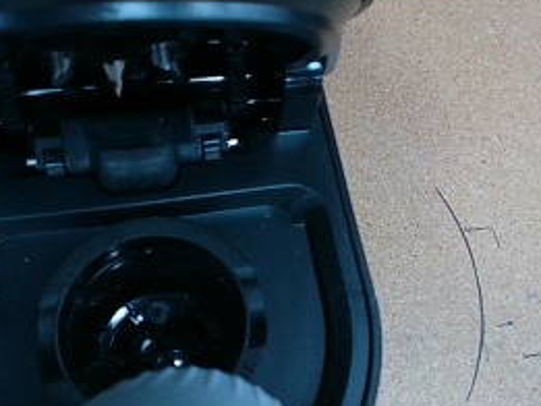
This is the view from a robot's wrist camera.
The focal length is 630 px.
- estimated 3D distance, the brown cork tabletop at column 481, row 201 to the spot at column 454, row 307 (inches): 3.6
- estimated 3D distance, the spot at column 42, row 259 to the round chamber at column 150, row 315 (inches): 1.4
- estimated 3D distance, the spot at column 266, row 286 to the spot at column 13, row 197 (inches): 2.9
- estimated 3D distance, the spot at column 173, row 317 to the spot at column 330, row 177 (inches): 2.6
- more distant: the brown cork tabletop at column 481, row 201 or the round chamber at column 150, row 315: brown cork tabletop
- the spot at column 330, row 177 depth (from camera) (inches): 7.3
